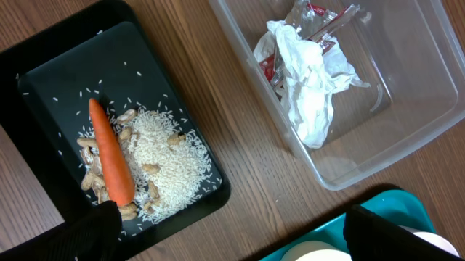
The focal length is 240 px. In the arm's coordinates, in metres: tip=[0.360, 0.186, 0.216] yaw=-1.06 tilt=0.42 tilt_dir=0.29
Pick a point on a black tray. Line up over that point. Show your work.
Black tray: pixel (57, 64)
Spot straight below the gripper: (216, 149)
Gap right in the picture ≈ -0.199 m
Gap up in the picture ≈ 0.105 m
Picture right, in the arm's axes = (cos(yaw), sin(yaw)) = (cos(-1.06), sin(-1.06)) = (0.489, -0.872)
Picture up, in the arm's axes = (-sin(yaw), cos(yaw)) = (0.872, 0.489)
Move = gap right × picture right + gap up × picture up = -0.199 × (0.489, -0.872) + 0.105 × (0.872, 0.489) = (-0.006, 0.225) m
Goal = tip + move = (0.360, 0.186) + (-0.006, 0.225) = (0.354, 0.411) m
Length of the move = √((-0.006)² + 0.225²) = 0.225 m
Lined up before the move (within 0.02 m)? 0.225 ≥ 0.02, so no
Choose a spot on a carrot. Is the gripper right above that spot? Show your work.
Carrot: pixel (115, 170)
Spot straight below the gripper: (216, 149)
Gap right in the picture ≈ -0.120 m
Gap up in the picture ≈ -0.022 m
Picture right, in the arm's axes = (cos(yaw), sin(yaw)) = (cos(-1.06), sin(-1.06)) = (0.489, -0.872)
Picture up, in the arm's axes = (-sin(yaw), cos(yaw)) = (0.872, 0.489)
Move = gap right × picture right + gap up × picture up = -0.120 × (0.489, -0.872) + (-0.022) × (0.872, 0.489) = (-0.078, 0.094) m
Goal = tip + move = (0.360, 0.186) + (-0.078, 0.094) = (0.282, 0.280) m
Length of the move = √((-0.078)² + 0.094²) = 0.122 m
Lined up (within 0.02 m)? 0.122 ≥ 0.02, so no
